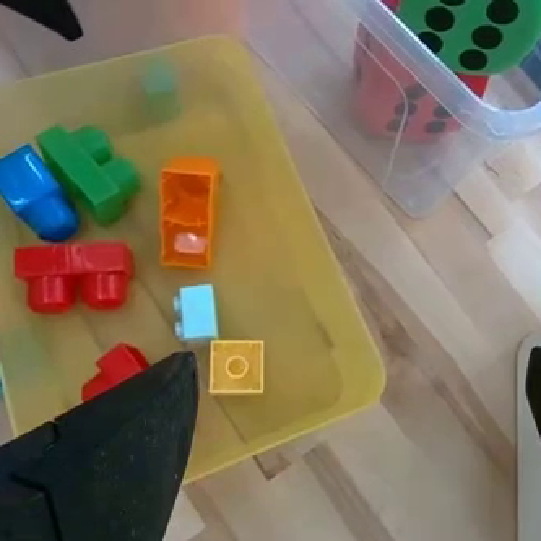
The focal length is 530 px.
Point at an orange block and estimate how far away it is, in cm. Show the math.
Location: (189, 181)
Edge pixels: (180, 267), (192, 157)
Span in the image = √((192 - 180)² + (267 - 157)²) = 111 px
Actual span ≈ 7.0 cm
Distance from the camera = focal length · actual span / span in the image = 530 · 7.0 / 111 = 33.4 cm
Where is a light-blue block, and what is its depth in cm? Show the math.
Location: (195, 301)
Edge pixels: (193, 287), (197, 340)
Span in the image = √((197 - 193)² + (340 - 287)²) = 53 px
Actual span ≈ 3.2 cm
Distance from the camera = focal length · actual span / span in the image = 530 · 3.2 / 53 = 32.0 cm
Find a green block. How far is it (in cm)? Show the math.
Location: (98, 177)
Edge pixels: (55, 125), (125, 209)
Span in the image = √((125 - 55)² + (209 - 125)²) = 109 px
Actual span ≈ 6.9 cm
Distance from the camera = focal length · actual span / span in the image = 530 · 6.9 / 109 = 33.6 cm
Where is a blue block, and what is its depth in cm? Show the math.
Location: (23, 179)
Edge pixels: (13, 212), (56, 182)
Span in the image = √((56 - 13)² + (212 - 182)²) = 52 px
Actual span ≈ 3.0 cm
Distance from the camera = focal length · actual span / span in the image = 530 · 3.0 / 52 = 30.6 cm
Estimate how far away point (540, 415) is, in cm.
10.4
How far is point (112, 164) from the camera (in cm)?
35.2
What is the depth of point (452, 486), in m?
0.339
